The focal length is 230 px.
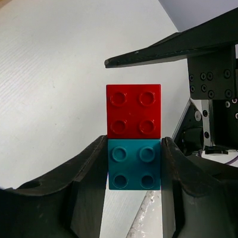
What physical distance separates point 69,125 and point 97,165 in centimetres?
30.7

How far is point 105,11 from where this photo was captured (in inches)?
19.14

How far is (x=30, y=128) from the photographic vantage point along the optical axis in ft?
1.217

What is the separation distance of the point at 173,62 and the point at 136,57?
1.600 feet

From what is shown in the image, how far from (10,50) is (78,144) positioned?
18.4cm

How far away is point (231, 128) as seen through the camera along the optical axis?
181mm

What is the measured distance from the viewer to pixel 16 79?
36.6 cm

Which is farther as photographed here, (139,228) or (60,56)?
(139,228)

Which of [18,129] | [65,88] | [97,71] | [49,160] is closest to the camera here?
[18,129]

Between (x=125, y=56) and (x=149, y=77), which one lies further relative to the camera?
(x=149, y=77)

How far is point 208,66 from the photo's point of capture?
17.8 cm

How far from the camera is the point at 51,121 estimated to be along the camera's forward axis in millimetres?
393

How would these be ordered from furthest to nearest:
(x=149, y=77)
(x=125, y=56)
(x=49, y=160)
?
(x=149, y=77)
(x=49, y=160)
(x=125, y=56)

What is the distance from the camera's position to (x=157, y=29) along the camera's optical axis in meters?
0.584

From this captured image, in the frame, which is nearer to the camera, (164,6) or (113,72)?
(113,72)

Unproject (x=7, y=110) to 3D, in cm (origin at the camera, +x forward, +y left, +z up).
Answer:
(35.4, 16.1, 1.3)

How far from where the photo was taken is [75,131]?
416mm

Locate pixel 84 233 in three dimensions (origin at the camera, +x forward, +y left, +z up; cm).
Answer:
(9.0, 1.3, -4.4)

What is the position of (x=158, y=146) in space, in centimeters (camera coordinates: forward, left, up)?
(13.2, -2.3, -1.6)

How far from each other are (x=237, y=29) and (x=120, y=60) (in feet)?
0.250

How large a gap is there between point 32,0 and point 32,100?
6.67 inches

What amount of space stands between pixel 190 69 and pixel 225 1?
1.625ft

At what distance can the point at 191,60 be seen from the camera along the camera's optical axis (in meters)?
0.196
